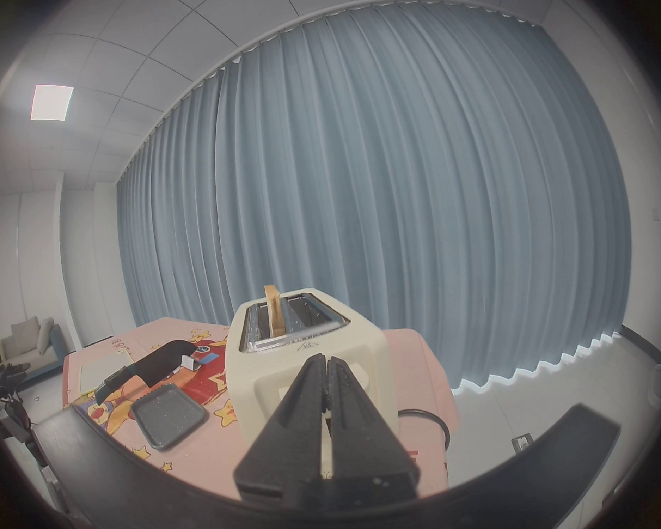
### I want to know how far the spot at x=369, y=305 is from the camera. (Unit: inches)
The depth is 38.4 in.

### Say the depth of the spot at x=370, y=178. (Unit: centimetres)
84.3 cm from the camera.

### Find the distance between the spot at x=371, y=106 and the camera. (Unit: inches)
Somewhere near 31.4 in.

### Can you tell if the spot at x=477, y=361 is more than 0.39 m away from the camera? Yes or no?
yes

